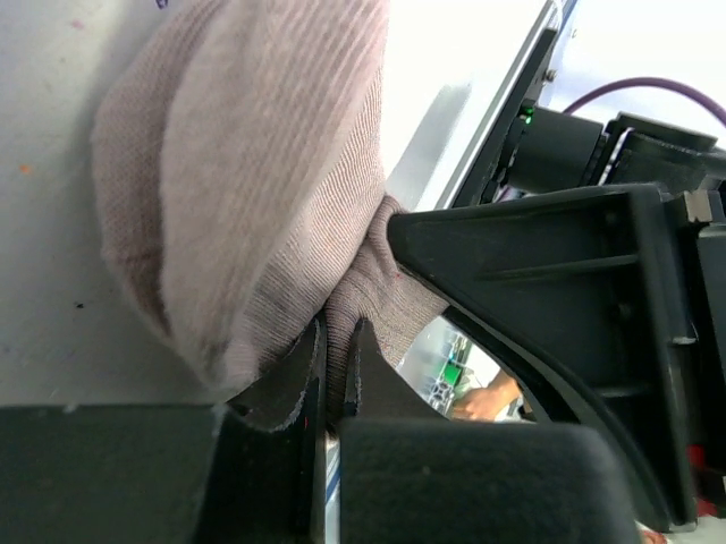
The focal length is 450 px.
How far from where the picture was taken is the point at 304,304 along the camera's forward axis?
12.7 centimetres

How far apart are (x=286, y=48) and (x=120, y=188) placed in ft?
0.128

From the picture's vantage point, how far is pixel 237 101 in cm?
8.2

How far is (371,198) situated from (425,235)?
0.91 inches

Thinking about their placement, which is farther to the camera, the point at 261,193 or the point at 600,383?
the point at 600,383

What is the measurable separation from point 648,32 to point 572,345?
0.543 m

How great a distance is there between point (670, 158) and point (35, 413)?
0.325m

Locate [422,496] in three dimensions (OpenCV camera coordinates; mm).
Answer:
(4, 15, 30)

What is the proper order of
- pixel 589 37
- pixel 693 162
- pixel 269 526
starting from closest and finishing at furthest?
1. pixel 269 526
2. pixel 693 162
3. pixel 589 37

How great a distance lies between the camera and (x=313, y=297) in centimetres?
13.0

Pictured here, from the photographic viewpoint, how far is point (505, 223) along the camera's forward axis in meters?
0.146

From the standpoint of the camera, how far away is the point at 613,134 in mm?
299

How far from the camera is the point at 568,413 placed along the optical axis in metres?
0.166

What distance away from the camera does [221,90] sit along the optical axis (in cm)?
8.0

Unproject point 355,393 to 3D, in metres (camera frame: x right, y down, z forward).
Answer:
(-0.001, 0.023, 0.085)

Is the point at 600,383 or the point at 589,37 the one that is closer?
the point at 600,383

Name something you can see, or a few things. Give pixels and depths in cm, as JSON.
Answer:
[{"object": "taupe sock", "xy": [250, 170], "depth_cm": 8.8}]

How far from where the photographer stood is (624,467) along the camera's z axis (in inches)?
5.06
